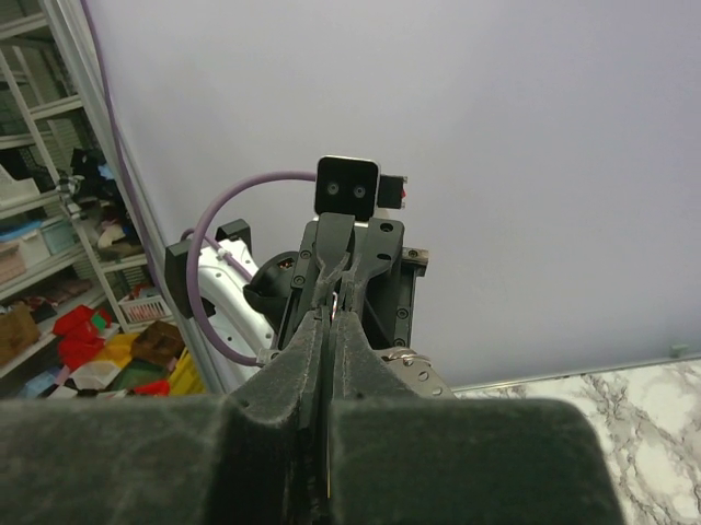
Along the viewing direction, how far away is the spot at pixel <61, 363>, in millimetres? 2091 mm
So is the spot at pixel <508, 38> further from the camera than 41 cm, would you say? yes
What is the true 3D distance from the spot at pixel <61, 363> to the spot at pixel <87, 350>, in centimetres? 13.1 cm
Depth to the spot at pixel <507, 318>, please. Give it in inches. 29.7 in
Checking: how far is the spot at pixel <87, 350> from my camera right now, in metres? 2.111 m
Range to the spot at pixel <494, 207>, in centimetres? 68.4 cm
